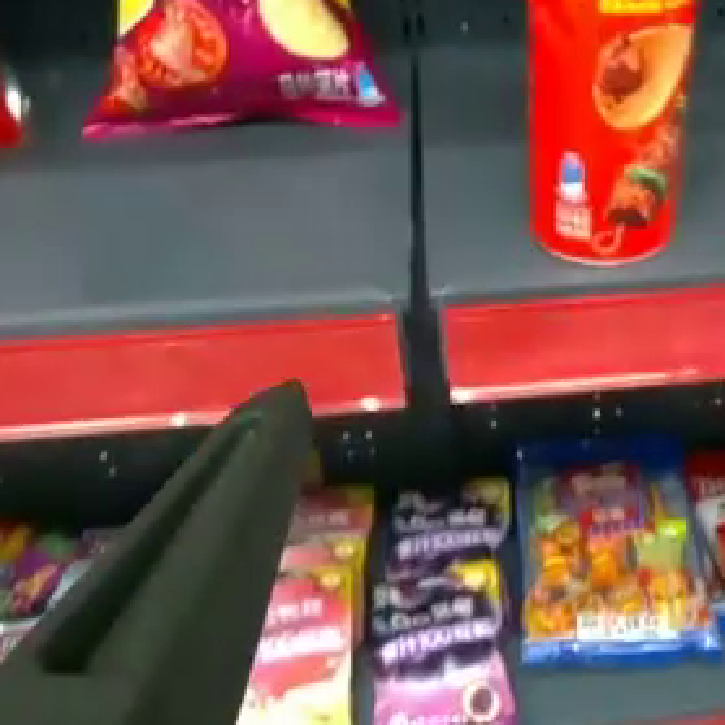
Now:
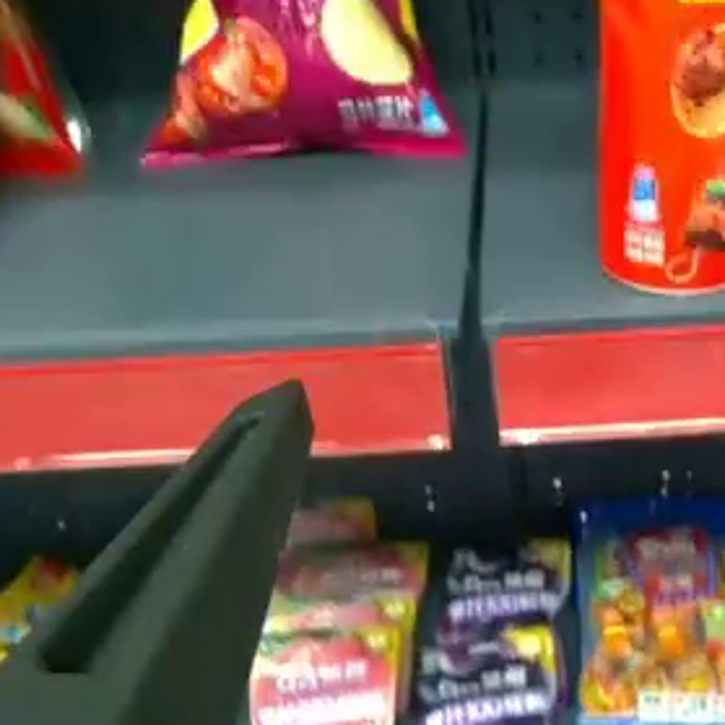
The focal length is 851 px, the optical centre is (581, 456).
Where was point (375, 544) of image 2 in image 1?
[323, 488]
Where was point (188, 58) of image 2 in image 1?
[126, 32]
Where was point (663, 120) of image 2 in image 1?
[587, 115]
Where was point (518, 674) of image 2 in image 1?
[465, 604]
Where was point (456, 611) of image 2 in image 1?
[403, 549]
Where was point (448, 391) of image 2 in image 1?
[401, 357]
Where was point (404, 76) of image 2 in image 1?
[340, 50]
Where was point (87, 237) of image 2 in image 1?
[43, 213]
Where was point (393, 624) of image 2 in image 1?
[345, 564]
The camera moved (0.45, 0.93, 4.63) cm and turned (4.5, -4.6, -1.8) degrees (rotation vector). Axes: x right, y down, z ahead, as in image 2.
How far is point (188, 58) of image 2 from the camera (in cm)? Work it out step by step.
Same point in image 1: (126, 32)
Lens distortion: small
Without the rotation = (126, 32) rotated by (-4.5, 4.6, 1.8) degrees = (236, 114)
Parallax in y = 114 − 58 = 56 px
Pixels from centre = 114 − 456 = -342 px
Depth = (focal length × move down − pixels from centre × move ahead) / parallax = (851 × 0.93 − (-342) × 4.63) / 56 = (791.43 − (-1583.46)) / 56 = 2374.89 / 56 = 42.4 cm
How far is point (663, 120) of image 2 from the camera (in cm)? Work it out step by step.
Same point in image 1: (587, 115)
Lens distortion: small
Without the rotation = (587, 115) rotated by (-4.5, 4.6, 1.8) degrees = (664, 191)
Parallax in y = 191 − 120 = 71 px
Pixels from centre = 191 − 456 = -265 px
Depth = (focal length × move down − pixels from centre × move ahead) / parallax = (851 × 0.93 − (-265) × 4.63) / 71 = (791.43 − (-1226.95)) / 71 = 2018.38 / 71 = 28.4 cm
